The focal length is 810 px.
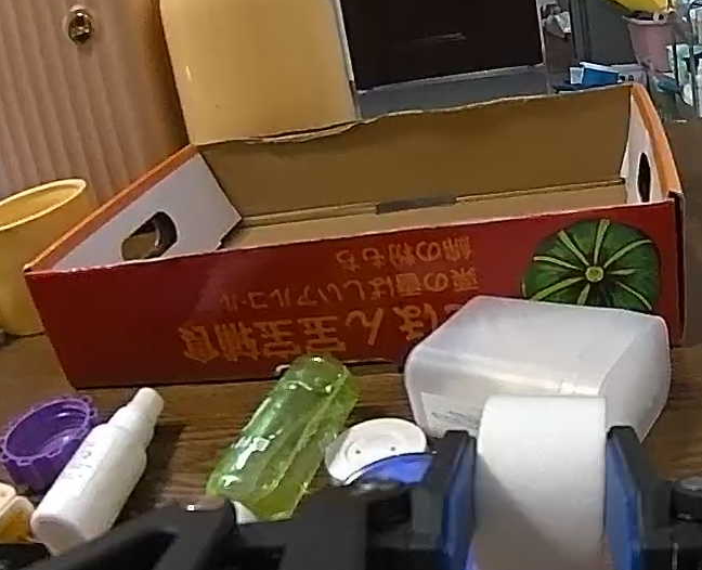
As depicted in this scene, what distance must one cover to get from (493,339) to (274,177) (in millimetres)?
329

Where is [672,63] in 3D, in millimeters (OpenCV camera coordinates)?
(985, -700, 2313)

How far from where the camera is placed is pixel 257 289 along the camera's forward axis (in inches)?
14.47

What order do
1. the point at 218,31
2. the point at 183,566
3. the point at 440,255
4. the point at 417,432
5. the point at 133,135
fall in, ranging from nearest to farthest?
1. the point at 183,566
2. the point at 417,432
3. the point at 440,255
4. the point at 218,31
5. the point at 133,135

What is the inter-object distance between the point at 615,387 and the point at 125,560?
0.209 m

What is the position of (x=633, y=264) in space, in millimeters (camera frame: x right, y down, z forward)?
(116, -8, 318)

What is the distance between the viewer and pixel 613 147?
1.694ft

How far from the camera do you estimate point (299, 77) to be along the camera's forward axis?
23.76 inches

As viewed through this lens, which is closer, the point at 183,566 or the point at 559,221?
the point at 183,566

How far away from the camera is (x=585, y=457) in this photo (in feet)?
0.420

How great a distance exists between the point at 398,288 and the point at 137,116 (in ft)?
1.187

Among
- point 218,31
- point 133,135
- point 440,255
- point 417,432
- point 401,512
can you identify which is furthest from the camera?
point 133,135

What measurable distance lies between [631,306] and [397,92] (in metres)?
4.431

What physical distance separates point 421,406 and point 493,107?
285 millimetres

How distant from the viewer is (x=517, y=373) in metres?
0.278

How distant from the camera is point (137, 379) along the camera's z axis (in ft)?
1.361

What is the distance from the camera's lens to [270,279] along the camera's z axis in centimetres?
36.2

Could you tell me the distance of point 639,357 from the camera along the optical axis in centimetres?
27.0

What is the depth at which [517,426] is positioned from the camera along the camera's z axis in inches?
5.31

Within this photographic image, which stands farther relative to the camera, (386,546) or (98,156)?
(98,156)

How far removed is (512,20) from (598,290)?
4.447 meters

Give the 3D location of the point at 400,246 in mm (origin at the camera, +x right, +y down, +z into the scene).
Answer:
(21, -16, 339)
